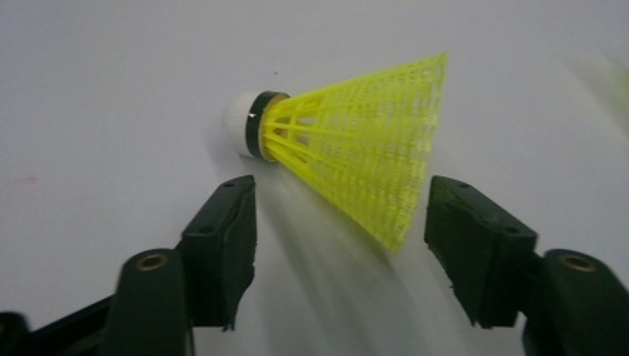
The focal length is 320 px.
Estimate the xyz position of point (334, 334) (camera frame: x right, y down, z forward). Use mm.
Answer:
(7, 52, 106)

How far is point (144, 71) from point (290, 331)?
0.441 ft

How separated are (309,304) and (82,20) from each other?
7.22 inches

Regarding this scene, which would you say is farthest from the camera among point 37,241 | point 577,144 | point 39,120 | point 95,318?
point 577,144

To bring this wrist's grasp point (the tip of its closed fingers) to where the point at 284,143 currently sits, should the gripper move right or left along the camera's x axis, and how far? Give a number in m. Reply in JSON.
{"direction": "left", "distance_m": 0.019}

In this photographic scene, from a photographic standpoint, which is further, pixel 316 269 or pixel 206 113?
pixel 206 113

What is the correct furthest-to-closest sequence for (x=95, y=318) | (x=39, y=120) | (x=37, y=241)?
(x=39, y=120) → (x=37, y=241) → (x=95, y=318)

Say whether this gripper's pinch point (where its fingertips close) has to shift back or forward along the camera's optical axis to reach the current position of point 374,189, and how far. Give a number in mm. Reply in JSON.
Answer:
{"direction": "back", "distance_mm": 17}

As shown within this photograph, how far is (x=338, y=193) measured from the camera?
0.338 feet

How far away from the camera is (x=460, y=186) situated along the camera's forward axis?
0.289ft

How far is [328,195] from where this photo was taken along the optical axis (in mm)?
107

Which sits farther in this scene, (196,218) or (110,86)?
(110,86)

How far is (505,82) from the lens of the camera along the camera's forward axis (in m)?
0.174

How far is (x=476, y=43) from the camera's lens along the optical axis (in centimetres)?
18.7

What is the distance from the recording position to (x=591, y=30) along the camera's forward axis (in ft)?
0.672

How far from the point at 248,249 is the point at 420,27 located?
17.1cm

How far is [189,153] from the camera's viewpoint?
134 millimetres

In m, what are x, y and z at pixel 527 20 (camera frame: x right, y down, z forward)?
(0.136, -0.101, 0.204)

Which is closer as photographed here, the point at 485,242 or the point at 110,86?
the point at 485,242

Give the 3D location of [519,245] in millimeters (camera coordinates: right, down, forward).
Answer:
(42, 14, 66)

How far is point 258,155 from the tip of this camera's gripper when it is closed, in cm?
3.5

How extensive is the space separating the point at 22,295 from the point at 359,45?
7.03 inches

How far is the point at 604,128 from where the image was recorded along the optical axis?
0.537 ft

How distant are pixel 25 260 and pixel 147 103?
0.247 feet

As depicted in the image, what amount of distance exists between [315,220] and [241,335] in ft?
0.155

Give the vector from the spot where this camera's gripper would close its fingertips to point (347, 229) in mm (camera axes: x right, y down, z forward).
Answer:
(4, 13, 12)

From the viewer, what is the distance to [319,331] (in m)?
0.106
